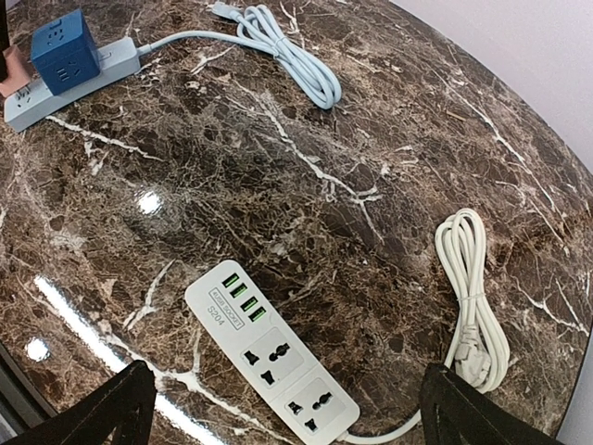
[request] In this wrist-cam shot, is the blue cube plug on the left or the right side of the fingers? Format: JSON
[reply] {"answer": "left"}
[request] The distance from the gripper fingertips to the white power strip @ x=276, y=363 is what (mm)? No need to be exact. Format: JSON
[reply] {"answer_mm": 127}
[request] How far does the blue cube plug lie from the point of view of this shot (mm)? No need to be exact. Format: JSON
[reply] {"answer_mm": 225}
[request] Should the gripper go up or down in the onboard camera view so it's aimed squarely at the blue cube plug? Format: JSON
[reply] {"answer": "up"}
